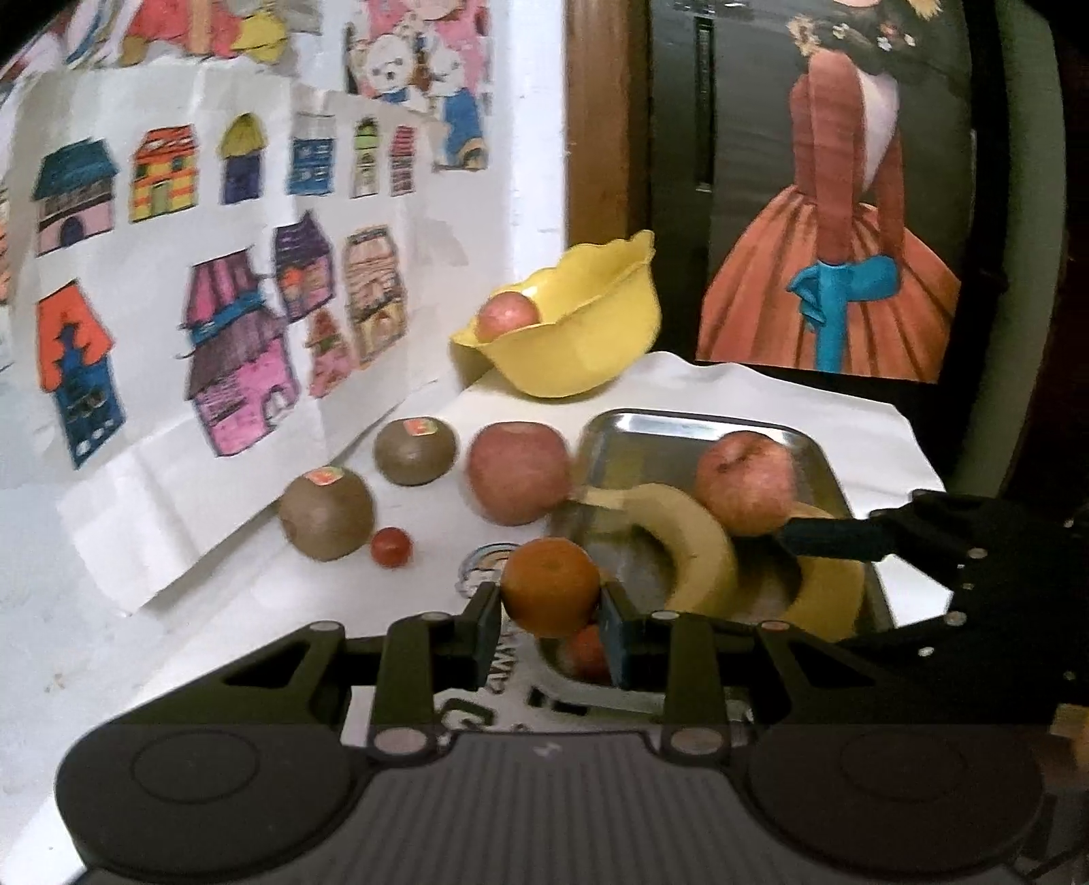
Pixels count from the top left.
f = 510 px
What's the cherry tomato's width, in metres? around 0.026 m
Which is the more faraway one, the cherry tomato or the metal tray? the metal tray
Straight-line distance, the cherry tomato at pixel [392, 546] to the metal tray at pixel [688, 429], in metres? around 0.273 m
